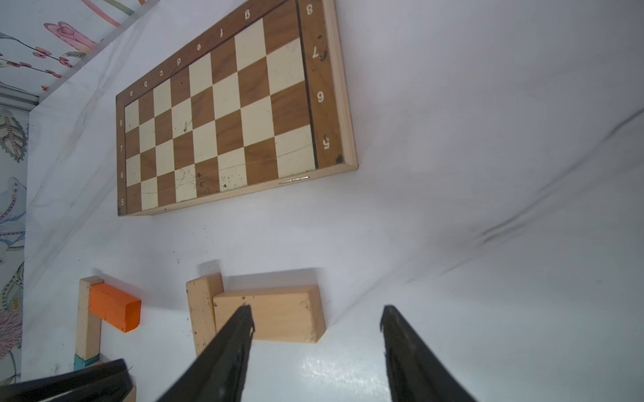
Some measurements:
(1) Camera distance of the spot at pixel column 366, row 227 in centimeters?
Solution: about 14.1 cm
(2) Of the spot at pixel column 482, row 288 and the spot at pixel column 66, row 309, which is a longer way from the camera?
Solution: the spot at pixel column 66, row 309
(3) Which is more close to camera, the spot at pixel column 365, row 96 or the spot at pixel column 76, row 330?
Solution: the spot at pixel column 365, row 96
(4) Report the depth value at the spot at pixel column 444, row 281. [centimeters]
Solution: about 12.2 cm
(5) Distance of the spot at pixel column 226, row 179 from the lens in centimeters?
Solution: about 15.8 cm
(6) How far are the spot at pixel column 444, row 281 and the spot at pixel column 226, row 179 from each other in centimeters?
Solution: about 14.8 cm
